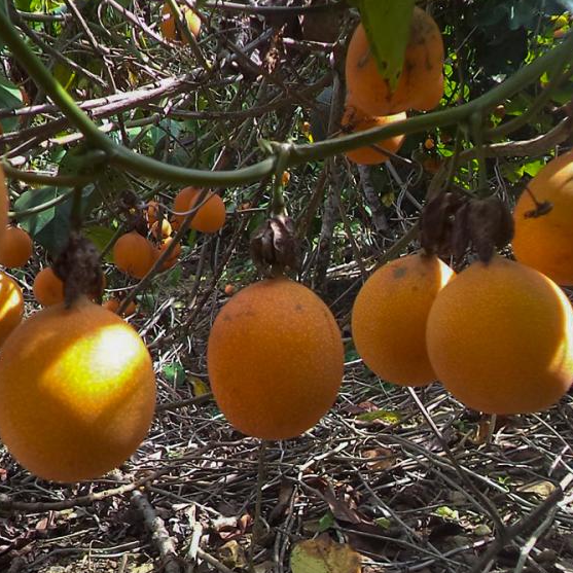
distance camera to the wilted yellow leaf seen at (324, 564): 51.8 centimetres
Euclidean distance the orange fruit seen at (72, 393) to the wilted yellow leaf seen at (324, 564): 30.6 centimetres
camera depth of the orange fruit seen at (72, 393): 26.3 centimetres
